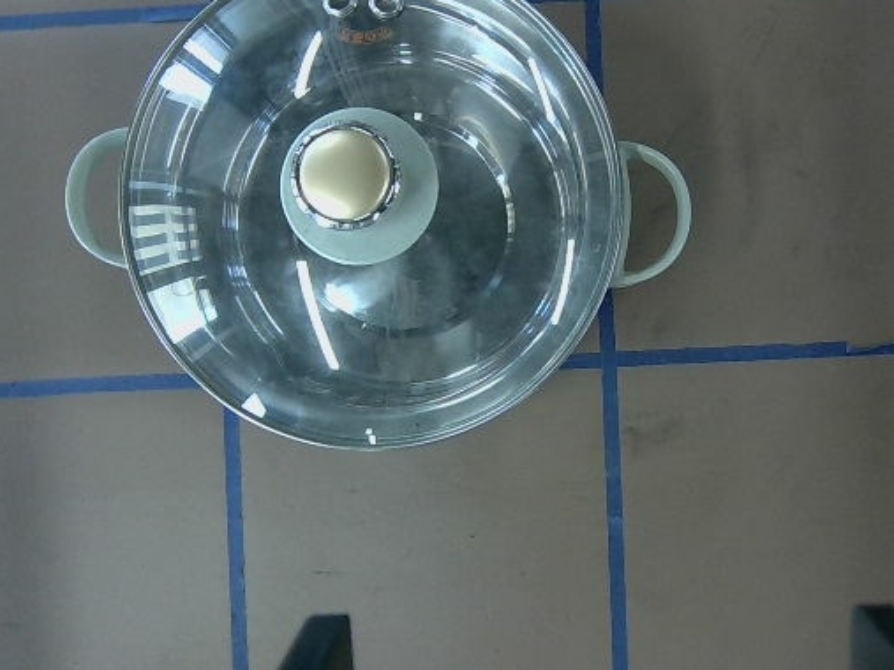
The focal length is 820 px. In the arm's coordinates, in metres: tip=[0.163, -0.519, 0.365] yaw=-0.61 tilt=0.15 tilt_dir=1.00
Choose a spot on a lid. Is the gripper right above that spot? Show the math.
Lid: pixel (372, 182)
Spot straight below the gripper: (560, 448)
Offset right in the image ≈ -0.078 m
Offset up in the image ≈ 0.127 m
Image right, in the arm's axes = (cos(yaw), sin(yaw)) = (cos(-0.61), sin(-0.61)) = (0.820, -0.573)
Image up, in the arm's axes = (-sin(yaw), cos(yaw)) = (0.573, 0.820)
Move = offset right × image right + offset up × image up = -0.078 × (0.820, -0.573) + 0.127 × (0.573, 0.820) = (0.009, 0.149) m
Target = tip + move = (0.163, -0.519) + (0.009, 0.149) = (0.172, -0.370) m
Distance to move = √(0.009² + 0.149²) = 0.149 m
Lined up (within 0.02 m)? 0.149 ≥ 0.02, so no
